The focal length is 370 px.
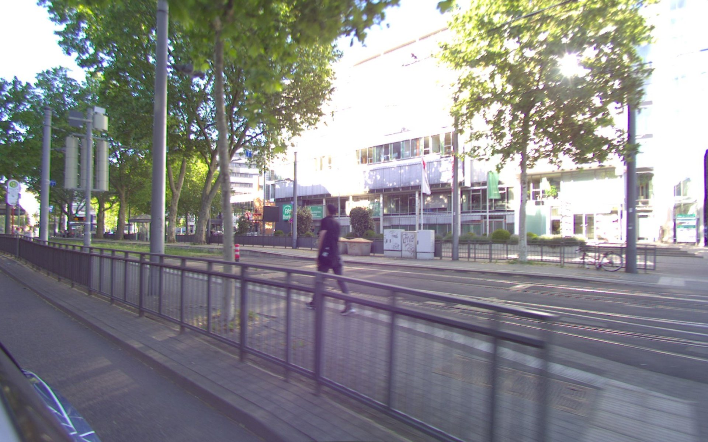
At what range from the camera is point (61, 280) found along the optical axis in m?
9.57

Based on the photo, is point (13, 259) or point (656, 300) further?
point (13, 259)

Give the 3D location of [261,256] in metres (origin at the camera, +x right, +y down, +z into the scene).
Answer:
(-4.86, 2.01, 20.47)

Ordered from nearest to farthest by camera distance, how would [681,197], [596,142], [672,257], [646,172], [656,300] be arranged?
[656,300]
[596,142]
[672,257]
[681,197]
[646,172]

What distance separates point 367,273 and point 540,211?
31.0 metres

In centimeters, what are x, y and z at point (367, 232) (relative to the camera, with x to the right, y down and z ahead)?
(213, 140, 4031)

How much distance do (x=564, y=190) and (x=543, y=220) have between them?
11.3 feet

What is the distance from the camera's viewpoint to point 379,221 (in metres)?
52.0

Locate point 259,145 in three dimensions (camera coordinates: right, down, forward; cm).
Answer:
(-764, -619, 3165)

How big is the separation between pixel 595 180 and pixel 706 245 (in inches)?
381

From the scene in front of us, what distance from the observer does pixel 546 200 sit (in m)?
38.4

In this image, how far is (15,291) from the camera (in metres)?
8.37

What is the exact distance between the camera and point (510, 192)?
1567 inches

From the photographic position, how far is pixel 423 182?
1456 inches

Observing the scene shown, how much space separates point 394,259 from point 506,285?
9016mm

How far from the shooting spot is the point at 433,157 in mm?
43819

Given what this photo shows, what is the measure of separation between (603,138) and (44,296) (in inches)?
742

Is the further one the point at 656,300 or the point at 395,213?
the point at 395,213

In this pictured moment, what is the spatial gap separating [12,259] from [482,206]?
39.3 meters

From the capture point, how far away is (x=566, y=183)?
36154mm

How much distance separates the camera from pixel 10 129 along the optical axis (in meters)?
20.8

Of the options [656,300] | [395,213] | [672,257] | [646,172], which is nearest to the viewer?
[656,300]

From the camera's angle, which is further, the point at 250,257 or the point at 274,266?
the point at 250,257
